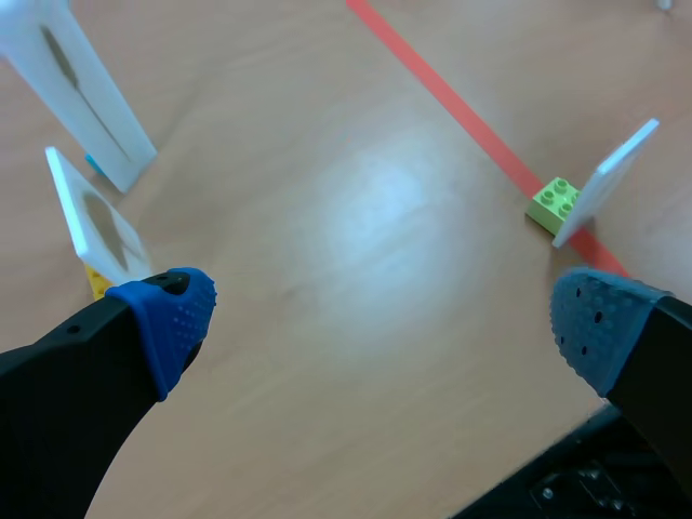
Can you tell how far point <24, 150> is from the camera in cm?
35.8
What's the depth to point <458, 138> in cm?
36.0
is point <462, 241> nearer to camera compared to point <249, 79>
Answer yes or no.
Yes
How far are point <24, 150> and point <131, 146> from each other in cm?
11.2
